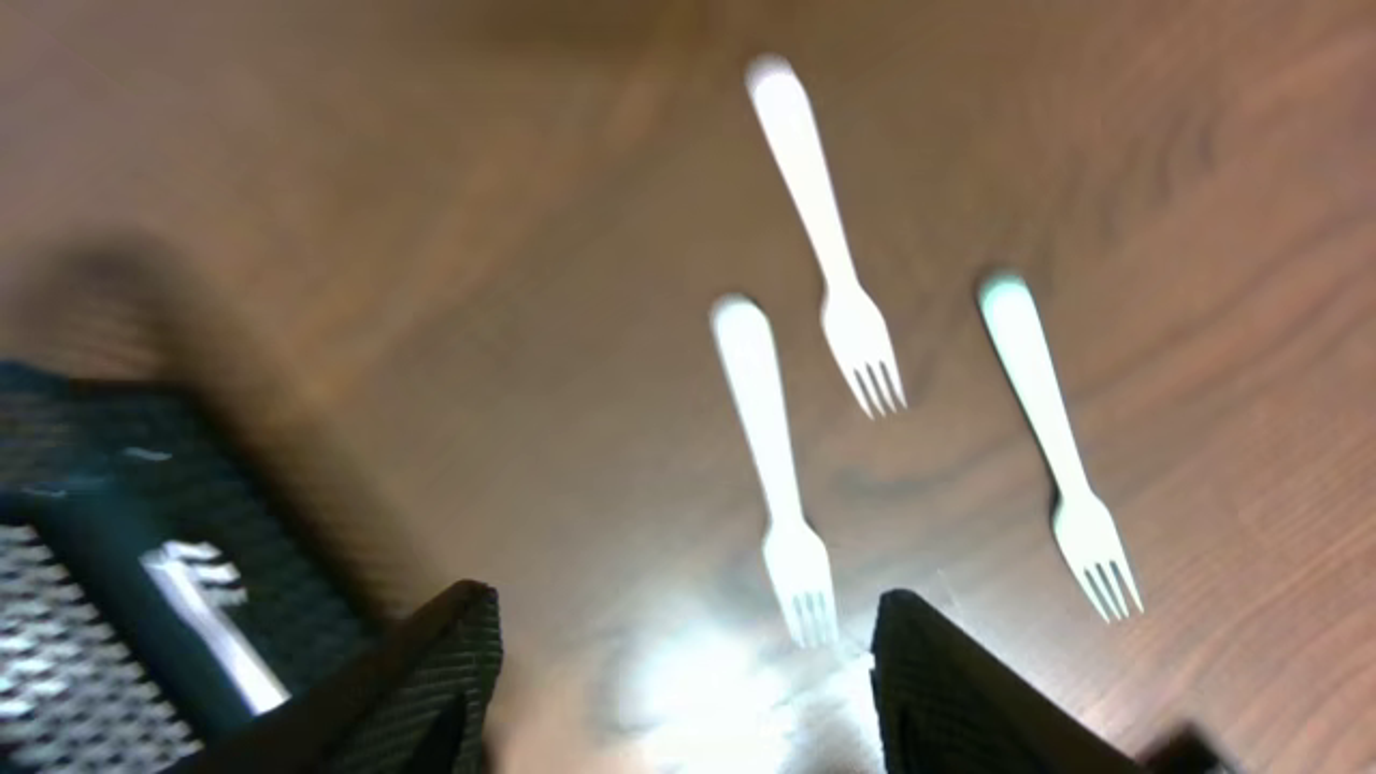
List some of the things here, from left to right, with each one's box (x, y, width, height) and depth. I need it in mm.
white plastic utensil: [140, 542, 150, 174]; 340 mm
white plastic fork: [712, 295, 124, 352]; 332 mm
white plastic fork: [746, 56, 159, 361]; 320 mm
white plastic fork: [978, 273, 166, 348]; 319 mm

